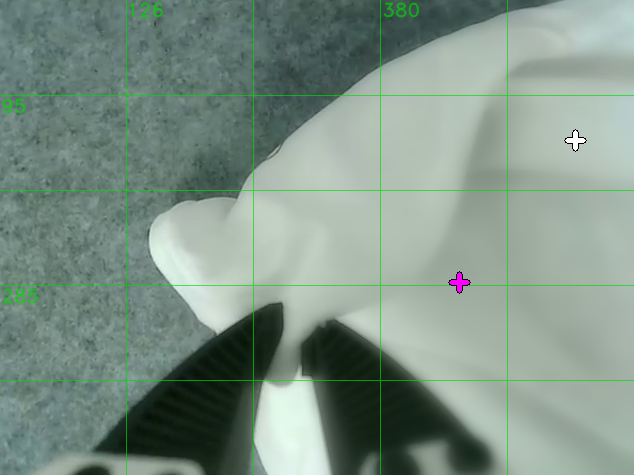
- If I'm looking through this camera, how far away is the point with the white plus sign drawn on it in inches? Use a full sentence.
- The range from the camera to the point with the white plus sign drawn on it is 5.7 inches.
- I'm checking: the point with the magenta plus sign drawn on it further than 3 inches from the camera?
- Yes
